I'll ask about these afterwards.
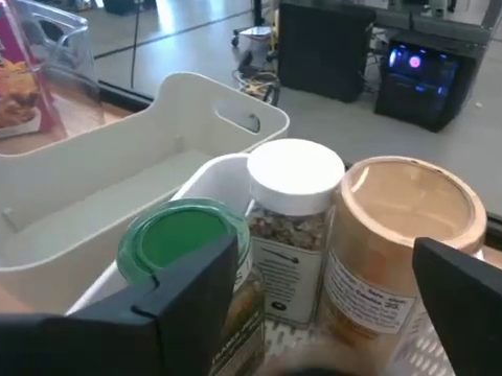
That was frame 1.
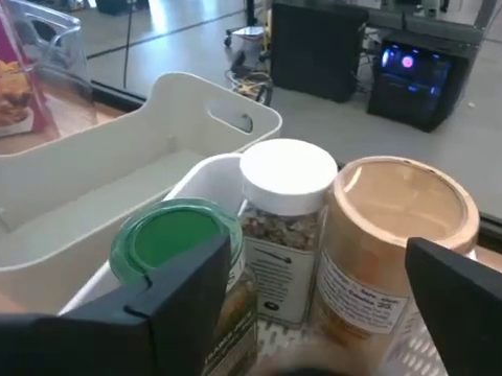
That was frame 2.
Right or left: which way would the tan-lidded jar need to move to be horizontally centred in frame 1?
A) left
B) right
A) left
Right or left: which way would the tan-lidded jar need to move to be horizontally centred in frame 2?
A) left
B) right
A) left
